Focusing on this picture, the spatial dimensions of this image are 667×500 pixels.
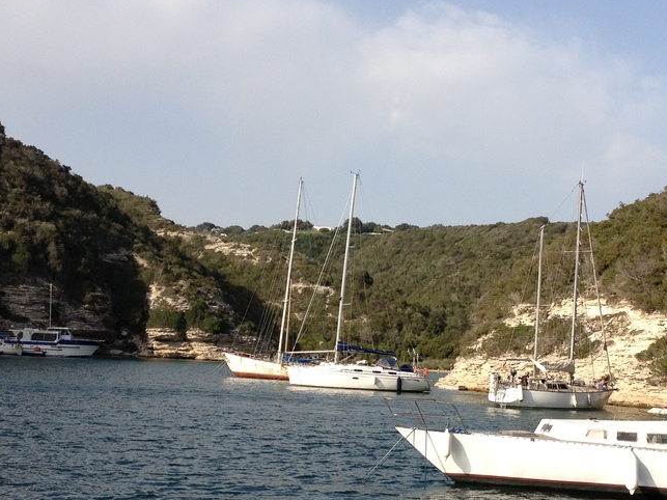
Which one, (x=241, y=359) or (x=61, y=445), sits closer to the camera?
(x=61, y=445)

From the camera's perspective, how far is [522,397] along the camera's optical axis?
5752 centimetres

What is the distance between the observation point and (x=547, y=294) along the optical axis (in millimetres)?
77288

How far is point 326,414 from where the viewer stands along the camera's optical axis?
152 feet

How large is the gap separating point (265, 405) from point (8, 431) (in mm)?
20785

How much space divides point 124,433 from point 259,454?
7453 millimetres

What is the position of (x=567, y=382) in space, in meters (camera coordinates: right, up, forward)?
(18.81, -10.61, 61.11)

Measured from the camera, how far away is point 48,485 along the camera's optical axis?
72.9 ft

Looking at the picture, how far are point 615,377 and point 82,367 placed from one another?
51.6 metres

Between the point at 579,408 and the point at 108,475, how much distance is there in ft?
134

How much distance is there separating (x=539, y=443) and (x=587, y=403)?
1375 inches

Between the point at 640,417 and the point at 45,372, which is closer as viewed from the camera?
the point at 640,417

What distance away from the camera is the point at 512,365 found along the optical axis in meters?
71.3

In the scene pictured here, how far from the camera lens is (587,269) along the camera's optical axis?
2920 inches

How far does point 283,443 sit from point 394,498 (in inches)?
424

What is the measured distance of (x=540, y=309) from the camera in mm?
75348

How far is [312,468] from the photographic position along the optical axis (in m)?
26.9

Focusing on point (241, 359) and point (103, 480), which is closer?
point (103, 480)

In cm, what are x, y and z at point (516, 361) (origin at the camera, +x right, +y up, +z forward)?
(1605, -981, 6751)

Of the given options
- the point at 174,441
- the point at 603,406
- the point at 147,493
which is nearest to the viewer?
the point at 147,493

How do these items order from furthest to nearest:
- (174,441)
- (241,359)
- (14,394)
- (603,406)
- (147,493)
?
(241,359) > (603,406) > (14,394) > (174,441) > (147,493)

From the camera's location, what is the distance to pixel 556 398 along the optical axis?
5662 cm

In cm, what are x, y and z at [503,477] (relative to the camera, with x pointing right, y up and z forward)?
(543, -729, 2433)
